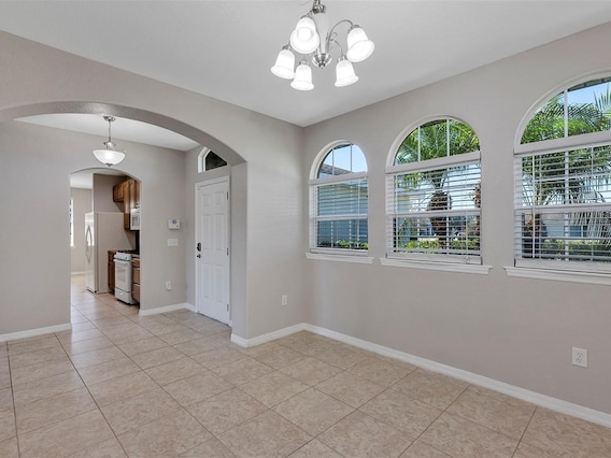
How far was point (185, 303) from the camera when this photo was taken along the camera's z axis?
17.5 ft

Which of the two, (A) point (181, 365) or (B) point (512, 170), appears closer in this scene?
(B) point (512, 170)

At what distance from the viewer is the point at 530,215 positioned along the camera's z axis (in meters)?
2.56

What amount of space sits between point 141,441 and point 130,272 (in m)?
4.03

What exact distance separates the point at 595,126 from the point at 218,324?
4422 millimetres

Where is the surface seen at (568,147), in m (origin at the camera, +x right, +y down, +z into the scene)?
(1.90, -0.59, 2.38)

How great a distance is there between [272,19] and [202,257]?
368cm

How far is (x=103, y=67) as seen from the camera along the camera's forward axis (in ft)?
8.37

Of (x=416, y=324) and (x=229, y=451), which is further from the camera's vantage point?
(x=416, y=324)

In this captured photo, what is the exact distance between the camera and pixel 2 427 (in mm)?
2124

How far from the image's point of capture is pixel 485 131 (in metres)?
2.74

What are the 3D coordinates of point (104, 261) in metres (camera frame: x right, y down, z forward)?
(-4.14, 0.68, 6.51)

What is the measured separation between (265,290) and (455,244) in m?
2.13

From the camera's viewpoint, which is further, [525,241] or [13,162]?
[13,162]

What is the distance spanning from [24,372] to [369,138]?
4.12 meters

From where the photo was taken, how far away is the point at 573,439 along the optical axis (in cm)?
208

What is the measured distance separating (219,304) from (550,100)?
4.28 m

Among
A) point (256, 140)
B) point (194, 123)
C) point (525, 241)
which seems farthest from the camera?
point (256, 140)

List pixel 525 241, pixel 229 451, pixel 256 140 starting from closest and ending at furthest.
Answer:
pixel 229 451 → pixel 525 241 → pixel 256 140

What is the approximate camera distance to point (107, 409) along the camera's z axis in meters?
2.36

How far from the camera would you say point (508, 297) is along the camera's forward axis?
2617mm

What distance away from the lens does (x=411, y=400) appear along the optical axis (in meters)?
2.53

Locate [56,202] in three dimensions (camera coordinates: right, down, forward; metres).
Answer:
(-3.24, -0.34, 4.09)
